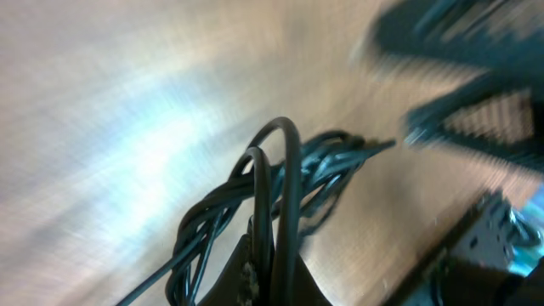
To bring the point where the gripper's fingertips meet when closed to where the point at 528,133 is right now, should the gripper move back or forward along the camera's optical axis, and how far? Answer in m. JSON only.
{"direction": "forward", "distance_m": 0.045}

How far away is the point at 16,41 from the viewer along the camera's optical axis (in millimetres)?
233

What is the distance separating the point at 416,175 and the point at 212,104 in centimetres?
25.9

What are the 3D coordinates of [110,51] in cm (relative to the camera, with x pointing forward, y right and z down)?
(25.5, -15.1, -9.5)

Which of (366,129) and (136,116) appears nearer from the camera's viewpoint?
(136,116)

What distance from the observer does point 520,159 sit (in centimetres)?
14.0

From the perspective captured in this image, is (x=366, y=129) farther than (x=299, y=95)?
Yes

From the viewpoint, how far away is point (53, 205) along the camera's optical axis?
222 millimetres

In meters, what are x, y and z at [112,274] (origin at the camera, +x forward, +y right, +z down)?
(0.227, -0.133, 0.101)

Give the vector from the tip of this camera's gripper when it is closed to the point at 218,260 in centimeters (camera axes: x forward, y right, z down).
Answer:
(15.9, -5.0, 6.5)

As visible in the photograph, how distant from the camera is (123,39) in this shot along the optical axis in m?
0.260

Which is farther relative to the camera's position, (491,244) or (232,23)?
(491,244)

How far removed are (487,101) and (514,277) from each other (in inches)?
6.94

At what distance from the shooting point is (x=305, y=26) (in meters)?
0.327

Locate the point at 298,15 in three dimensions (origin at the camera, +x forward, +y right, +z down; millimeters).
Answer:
(327, 31, -164)

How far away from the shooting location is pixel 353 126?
12.78 inches

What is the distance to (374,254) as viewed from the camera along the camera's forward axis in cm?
30.6

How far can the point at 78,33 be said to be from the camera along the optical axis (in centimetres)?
24.9

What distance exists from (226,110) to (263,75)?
0.192ft

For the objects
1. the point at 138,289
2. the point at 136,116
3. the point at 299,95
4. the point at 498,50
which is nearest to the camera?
the point at 498,50

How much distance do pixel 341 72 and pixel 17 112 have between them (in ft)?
1.042

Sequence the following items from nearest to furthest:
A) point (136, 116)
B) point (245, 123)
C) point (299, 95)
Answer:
point (136, 116)
point (245, 123)
point (299, 95)

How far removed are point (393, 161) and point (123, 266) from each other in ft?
0.993

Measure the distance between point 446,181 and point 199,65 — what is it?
13.18 inches

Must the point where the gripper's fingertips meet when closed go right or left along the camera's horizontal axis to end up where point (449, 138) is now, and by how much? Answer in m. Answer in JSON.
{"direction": "right", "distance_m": 0.102}

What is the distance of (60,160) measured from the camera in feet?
0.751

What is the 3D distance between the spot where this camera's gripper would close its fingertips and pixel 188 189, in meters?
0.179
